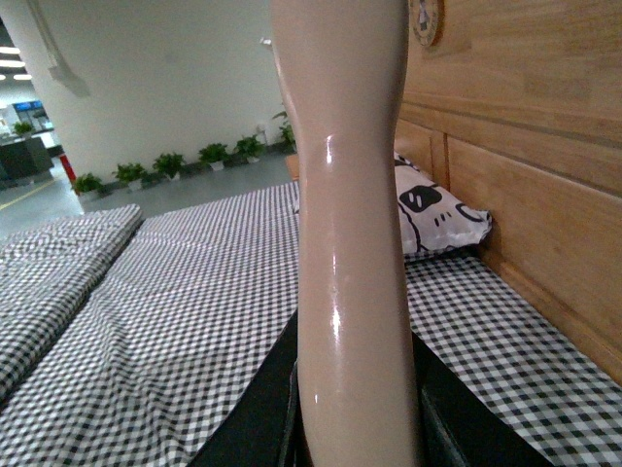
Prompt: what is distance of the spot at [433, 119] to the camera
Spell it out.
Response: Ninety centimetres.

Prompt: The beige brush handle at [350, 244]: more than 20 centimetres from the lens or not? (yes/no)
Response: No.

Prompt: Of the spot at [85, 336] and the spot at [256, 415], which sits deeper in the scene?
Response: The spot at [85, 336].

